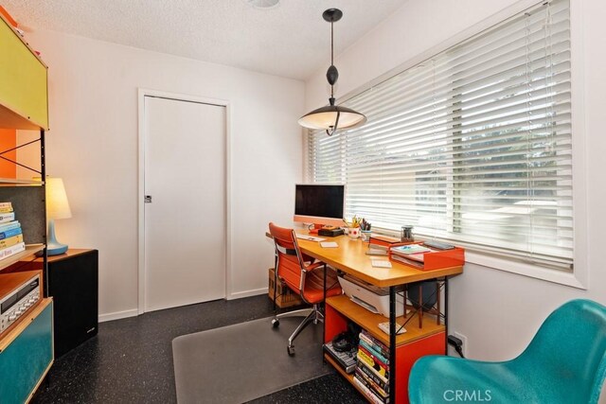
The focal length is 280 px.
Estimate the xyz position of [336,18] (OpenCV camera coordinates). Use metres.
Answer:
(0.26, -1.44, 2.20)

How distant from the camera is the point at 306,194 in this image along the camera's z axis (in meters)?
2.75

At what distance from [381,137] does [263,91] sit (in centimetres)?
163

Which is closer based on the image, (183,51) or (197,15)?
(197,15)

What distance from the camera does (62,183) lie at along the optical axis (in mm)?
2242

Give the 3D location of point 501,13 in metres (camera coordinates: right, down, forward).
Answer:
(1.04, -0.99, 1.47)

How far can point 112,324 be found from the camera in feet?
8.32

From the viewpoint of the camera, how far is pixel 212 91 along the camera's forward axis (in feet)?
9.96

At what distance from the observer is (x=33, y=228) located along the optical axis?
5.53 ft

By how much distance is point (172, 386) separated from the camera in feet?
5.68

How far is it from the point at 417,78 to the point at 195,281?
9.25ft

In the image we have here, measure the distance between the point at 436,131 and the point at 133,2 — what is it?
93.0 inches

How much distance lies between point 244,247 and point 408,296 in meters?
1.93

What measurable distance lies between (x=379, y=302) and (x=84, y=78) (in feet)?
10.1

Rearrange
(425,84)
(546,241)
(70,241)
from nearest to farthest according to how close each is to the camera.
(546,241) < (425,84) < (70,241)

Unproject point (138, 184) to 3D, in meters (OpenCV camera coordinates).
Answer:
(-1.60, -0.17, 2.72)

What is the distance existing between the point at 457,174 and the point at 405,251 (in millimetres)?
585

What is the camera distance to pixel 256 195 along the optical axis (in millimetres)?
3250

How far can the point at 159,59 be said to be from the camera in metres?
2.79

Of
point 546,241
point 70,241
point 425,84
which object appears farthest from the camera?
point 70,241

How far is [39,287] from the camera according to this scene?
165 cm

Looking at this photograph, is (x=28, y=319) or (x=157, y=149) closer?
(x=28, y=319)

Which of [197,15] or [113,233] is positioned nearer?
[197,15]
